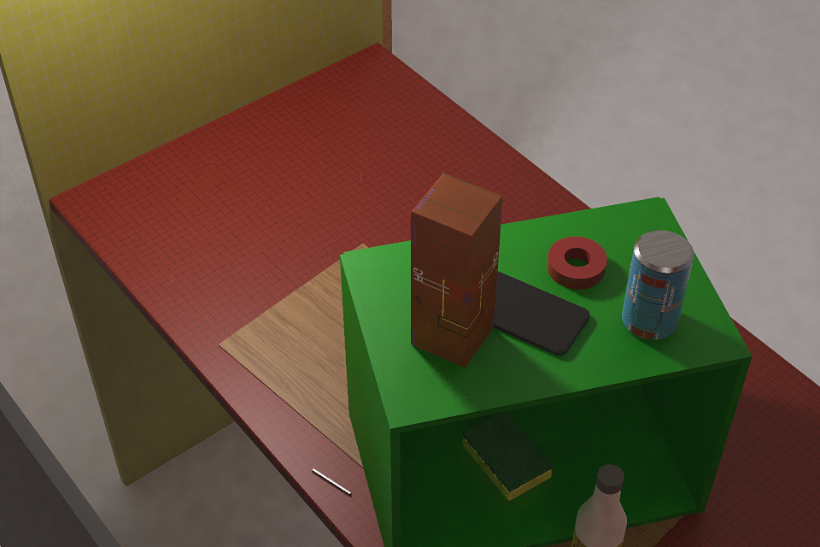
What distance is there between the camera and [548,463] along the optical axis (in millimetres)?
1707

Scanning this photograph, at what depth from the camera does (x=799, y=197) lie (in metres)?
3.339

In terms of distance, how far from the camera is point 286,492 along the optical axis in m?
2.717

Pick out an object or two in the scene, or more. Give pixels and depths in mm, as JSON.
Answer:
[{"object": "phone", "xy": [537, 315], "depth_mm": 1496}, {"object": "can", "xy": [657, 285], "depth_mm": 1408}]

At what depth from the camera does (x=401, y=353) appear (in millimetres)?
1467

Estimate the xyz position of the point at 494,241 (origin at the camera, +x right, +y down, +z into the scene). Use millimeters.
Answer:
(90, -34, 1369)

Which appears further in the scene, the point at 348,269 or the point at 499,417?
the point at 499,417

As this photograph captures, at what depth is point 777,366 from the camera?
6.150ft

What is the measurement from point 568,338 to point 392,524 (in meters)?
0.312

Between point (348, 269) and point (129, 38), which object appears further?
point (129, 38)

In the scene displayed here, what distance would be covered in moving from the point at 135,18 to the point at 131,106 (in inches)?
6.46

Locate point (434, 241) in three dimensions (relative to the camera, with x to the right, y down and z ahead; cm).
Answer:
(2.5, -3.3, 133.2)

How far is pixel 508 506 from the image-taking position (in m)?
1.695

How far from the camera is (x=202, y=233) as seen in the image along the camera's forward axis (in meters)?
2.062

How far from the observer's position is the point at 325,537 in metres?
2.643

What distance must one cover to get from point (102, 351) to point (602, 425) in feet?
3.509

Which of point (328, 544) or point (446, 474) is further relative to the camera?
point (328, 544)

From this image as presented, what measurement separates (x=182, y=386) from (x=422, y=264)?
139.1cm
